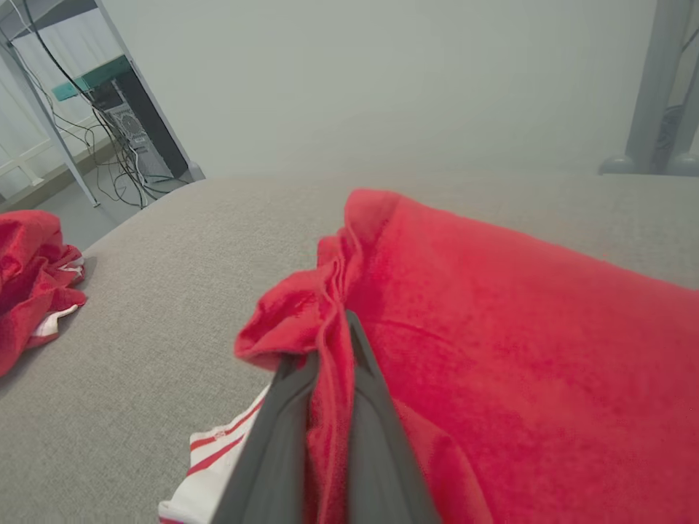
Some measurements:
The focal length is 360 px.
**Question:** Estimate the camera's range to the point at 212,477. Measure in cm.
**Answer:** Approximately 14cm.

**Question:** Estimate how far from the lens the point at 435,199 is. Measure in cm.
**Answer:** Approximately 29cm.

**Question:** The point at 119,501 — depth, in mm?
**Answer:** Approximately 160mm.

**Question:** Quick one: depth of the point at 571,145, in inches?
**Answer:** Approximately 20in.

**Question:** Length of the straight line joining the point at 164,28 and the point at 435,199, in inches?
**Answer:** Approximately 29in.

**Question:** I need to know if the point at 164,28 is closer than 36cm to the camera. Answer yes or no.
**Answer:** No.

